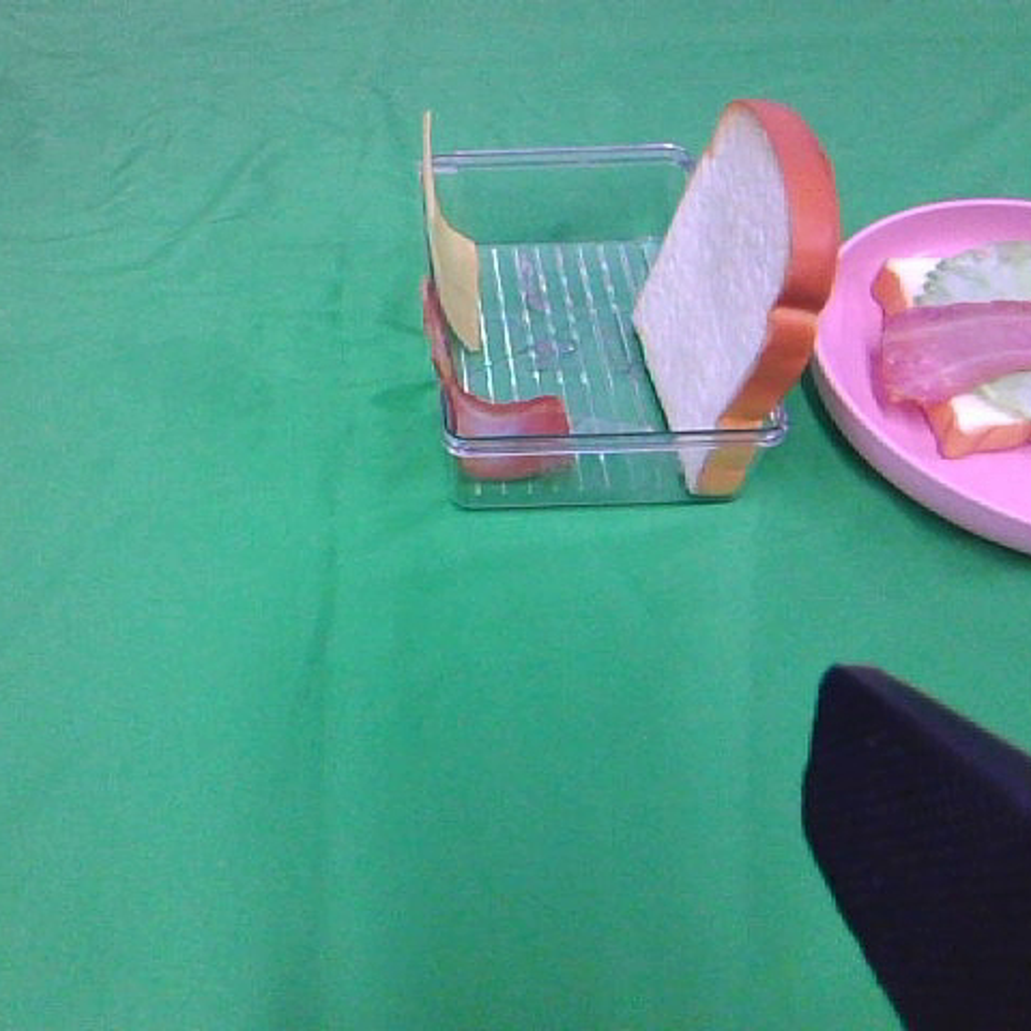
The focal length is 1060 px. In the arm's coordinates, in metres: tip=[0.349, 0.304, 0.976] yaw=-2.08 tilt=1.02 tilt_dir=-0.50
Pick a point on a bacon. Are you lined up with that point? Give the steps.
Bacon: at (944, 349)
Spot straight below the gripper: below the picture
Offset right in the picture ≈ 0.241 m
Offset up in the picture ≈ 0.270 m
Picture right, in the arm's axes = (cos(yaw), sin(yaw)) = (cos(-2.08), sin(-2.08)) = (-0.487, -0.873)
Picture up, in the arm's axes = (-sin(yaw), cos(yaw)) = (0.873, -0.487)
Move = offset right · picture right + offset up · picture up = 0.241 · (-0.487, -0.873) + 0.270 · (0.873, -0.487) = (0.118, -0.342) m
New position = tip + move = (0.349, 0.304) + (0.118, -0.342) = (0.467, -0.038) m
Distance to move = √(0.118² + (-0.342)²) = 0.362 m
Lined up (within 0.02 m)? 0.362 ≥ 0.02, so no
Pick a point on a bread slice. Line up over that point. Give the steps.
Bread slice: at (739, 284)
Spot straight below the gripper: below the picture
Offset right in the picture ≈ 0.135 m
Offset up in the picture ≈ 0.250 m
Picture right, in the arm's axes = (cos(yaw), sin(yaw)) = (cos(-2.08), sin(-2.08)) = (-0.487, -0.873)
Picture up, in the arm's axes = (-sin(yaw), cos(yaw)) = (0.873, -0.487)
Move = offset right · picture right + offset up · picture up = 0.135 · (-0.487, -0.873) + 0.250 · (0.873, -0.487) = (0.153, -0.240) m
New position = tip + move = (0.349, 0.304) + (0.153, -0.240) = (0.502, 0.064) m
Distance to move = √(0.153² + (-0.240)²) = 0.285 m
Lined up before moving (within 0.02 m)? 0.285 ≥ 0.02, so no
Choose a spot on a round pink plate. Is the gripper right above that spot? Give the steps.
Round pink plate: at (1012, 495)
Spot straight below the gripper: below the picture
Offset right in the picture ≈ 0.260 m
Offset up in the picture ≈ 0.211 m
Picture right, in the arm's axes = (cos(yaw), sin(yaw)) = (cos(-2.08), sin(-2.08)) = (-0.487, -0.873)
Picture up, in the arm's axes = (-sin(yaw), cos(yaw)) = (0.873, -0.487)
Move = offset right · picture right + offset up · picture up = 0.260 · (-0.487, -0.873) + 0.211 · (0.873, -0.487) = (0.058, -0.330) m
New position = tip + move = (0.349, 0.304) + (0.058, -0.330) = (0.407, -0.026) m
Distance to move = √(0.058² + (-0.330)²) = 0.335 m
Lined up (within 0.02 m)? 0.335 ≥ 0.02, so no
